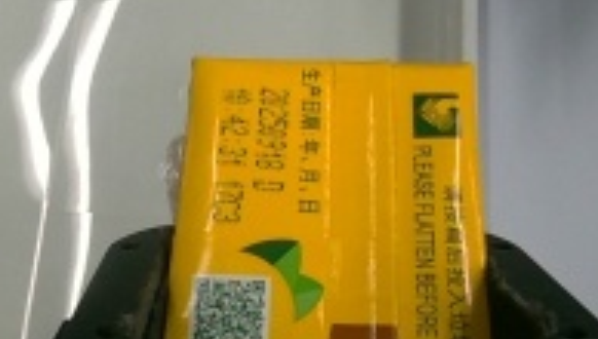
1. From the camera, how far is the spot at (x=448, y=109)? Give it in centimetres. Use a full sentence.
The range from the camera to the spot at (x=448, y=109) is 9.9cm.
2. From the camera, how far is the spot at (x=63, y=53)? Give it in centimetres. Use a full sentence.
From the lens, the spot at (x=63, y=53) is about 27.2cm away.
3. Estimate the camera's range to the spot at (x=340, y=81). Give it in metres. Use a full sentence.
The spot at (x=340, y=81) appears at a camera distance of 0.100m.
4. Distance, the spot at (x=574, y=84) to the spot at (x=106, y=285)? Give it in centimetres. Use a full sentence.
Taking depth into account, the spot at (x=574, y=84) and the spot at (x=106, y=285) are 24.2cm apart.
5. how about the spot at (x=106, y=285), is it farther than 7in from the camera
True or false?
False
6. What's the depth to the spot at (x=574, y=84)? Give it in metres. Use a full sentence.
From the lens, the spot at (x=574, y=84) is about 0.278m away.
